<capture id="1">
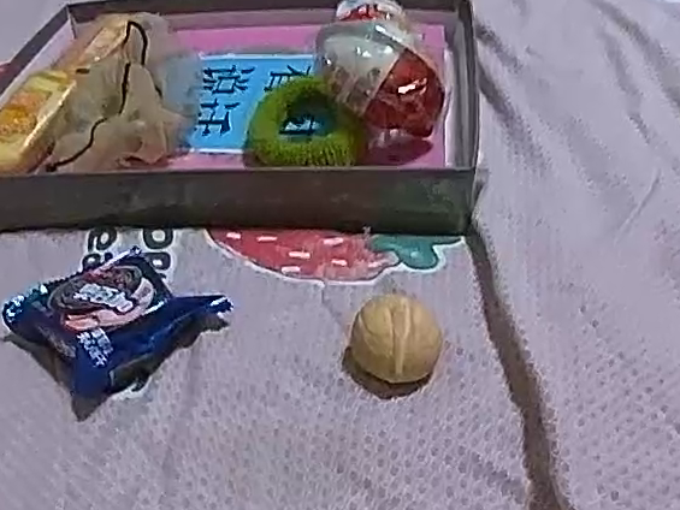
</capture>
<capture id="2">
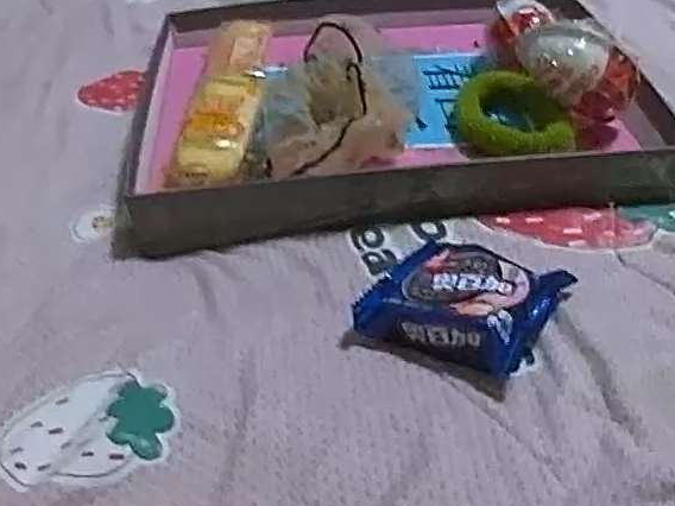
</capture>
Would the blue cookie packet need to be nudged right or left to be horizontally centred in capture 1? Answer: right
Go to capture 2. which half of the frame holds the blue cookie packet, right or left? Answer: right
